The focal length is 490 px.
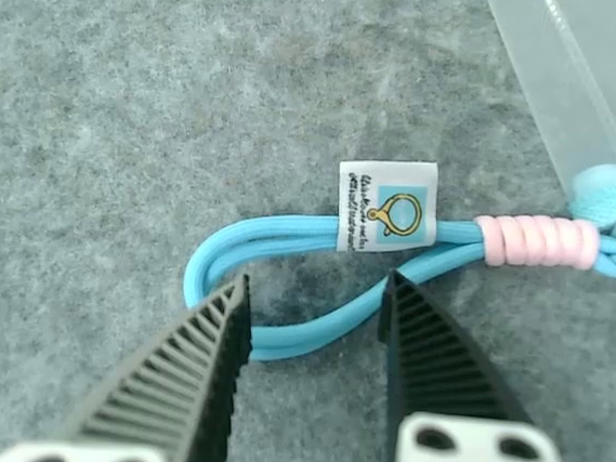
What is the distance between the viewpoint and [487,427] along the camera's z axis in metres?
0.077

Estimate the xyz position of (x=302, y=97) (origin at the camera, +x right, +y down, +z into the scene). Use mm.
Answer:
(-2, -44, 160)

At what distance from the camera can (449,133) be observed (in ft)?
0.500

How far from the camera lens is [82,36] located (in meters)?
0.173

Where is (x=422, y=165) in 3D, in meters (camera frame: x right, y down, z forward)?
(0.033, -0.019, 0.141)

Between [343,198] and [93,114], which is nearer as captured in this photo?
[343,198]

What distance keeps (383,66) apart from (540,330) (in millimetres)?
94

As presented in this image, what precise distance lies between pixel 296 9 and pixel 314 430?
13.6 centimetres

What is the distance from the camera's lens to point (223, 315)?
0.112 m

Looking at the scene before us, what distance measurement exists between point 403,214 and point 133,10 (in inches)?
4.75

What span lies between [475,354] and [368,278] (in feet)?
0.172

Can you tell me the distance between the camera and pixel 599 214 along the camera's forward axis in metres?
0.142

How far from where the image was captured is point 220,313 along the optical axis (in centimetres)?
11.3

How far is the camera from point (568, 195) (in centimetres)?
14.6

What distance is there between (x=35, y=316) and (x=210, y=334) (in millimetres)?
81

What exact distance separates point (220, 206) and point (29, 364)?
7.6cm

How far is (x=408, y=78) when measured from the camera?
0.517 ft

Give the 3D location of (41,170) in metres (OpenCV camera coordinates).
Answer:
(-0.089, -0.020, 0.164)

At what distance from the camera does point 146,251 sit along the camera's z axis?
155mm

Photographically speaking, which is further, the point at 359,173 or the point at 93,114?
the point at 93,114
